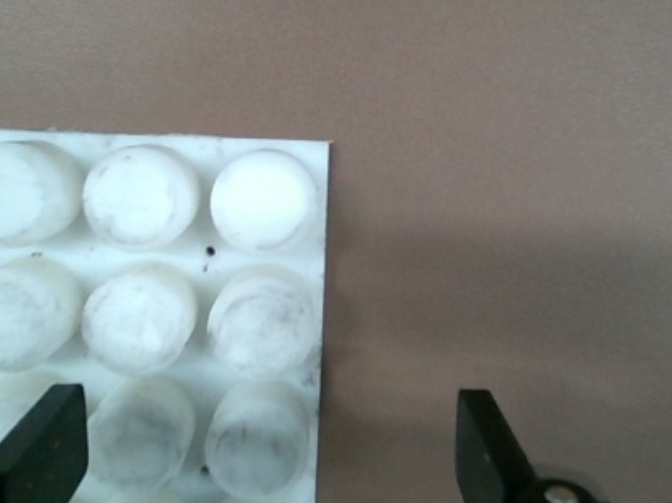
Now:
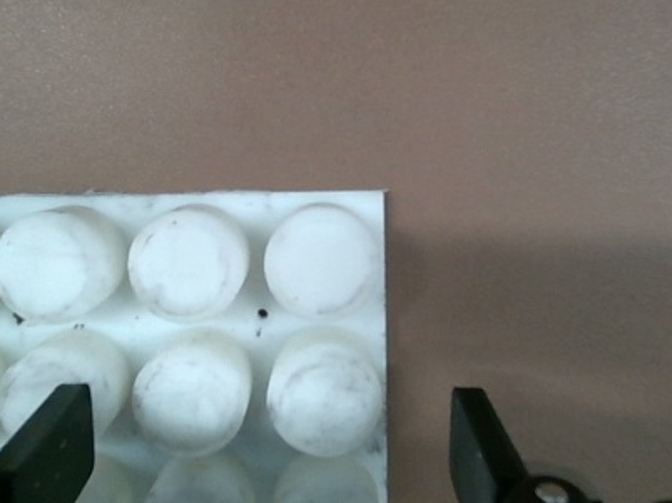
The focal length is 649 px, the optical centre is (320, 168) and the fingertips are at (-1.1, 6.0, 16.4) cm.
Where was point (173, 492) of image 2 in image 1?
[116, 407]
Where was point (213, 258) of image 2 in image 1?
[162, 192]
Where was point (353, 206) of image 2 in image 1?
[298, 153]
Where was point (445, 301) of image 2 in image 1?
[382, 249]
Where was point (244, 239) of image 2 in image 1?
[195, 179]
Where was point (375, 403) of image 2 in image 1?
[307, 335]
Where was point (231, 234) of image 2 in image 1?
[181, 172]
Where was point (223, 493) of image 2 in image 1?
[162, 411]
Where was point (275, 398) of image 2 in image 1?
[214, 325]
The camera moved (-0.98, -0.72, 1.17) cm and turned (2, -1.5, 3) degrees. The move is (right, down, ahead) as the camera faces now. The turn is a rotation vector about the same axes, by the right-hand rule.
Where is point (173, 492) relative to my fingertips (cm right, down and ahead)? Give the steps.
In image 1: (116, 407)
Lens distortion: small
Corrected for the turn = (116, 407) rotated by (-2, 1.5, -3) degrees = (145, 441)
Disparity in y = 441 − 492 = -51 px
Pixels from centre = 441 − 168 = 273 px
Depth = (focal length × move down − pixels from centre × move ahead) ÷ disparity = (649 × (-0.72) − 273 × 1.17) ÷ (-51) = (-467.28 − 319.41) ÷ (-51) = -786.69 ÷ (-51) = 15.4 cm
Right of the camera = (x − centre x) × depth ÷ focal length = (173 − 320) × 15.4 ÷ 649 = -3.5 cm
Down from the camera = (y − centre y) × depth ÷ focal length = (492 − 168) × 15.4 ÷ 649 = 7.7 cm
Offset = (right, down, depth) − fingertips = (-3.5, 7.7, 15.4) − (-1.1, 6.0, 16.4) = (-2.4, 1.7, -1.0) cm
Between the fingers? maybe
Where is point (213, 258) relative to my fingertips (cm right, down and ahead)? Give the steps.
In image 1: (162, 192)
Lens distortion: small
Corrected for the turn = (162, 192) rotated by (-2, 1.5, -3) degrees = (182, 222)
Disparity in y = 222 − 258 = -36 px
Pixels from centre = 222 − 168 = 54 px
Depth = (focal length × move down − pixels from centre × move ahead) ÷ disparity = (649 × (-0.72) − 54 × 1.17) ÷ (-36) = (-467.28 − 63.18) ÷ (-36) = -530.46 ÷ (-36) = 14.7 cm
Right of the camera = (x − centre x) × depth ÷ focal length = (213 − 320) × 14.7 ÷ 649 = -2.4 cm
Down from the camera = (y − centre y) × depth ÷ focal length = (258 − 168) × 14.7 ÷ 649 = 2.0 cm
Offset = (right, down, depth) − fingertips = (-2.4, 2.0, 14.7) − (-1.1, 6.0, 16.4) = (-1.3, -4.0, -1.7) cm
Between the fingers? no
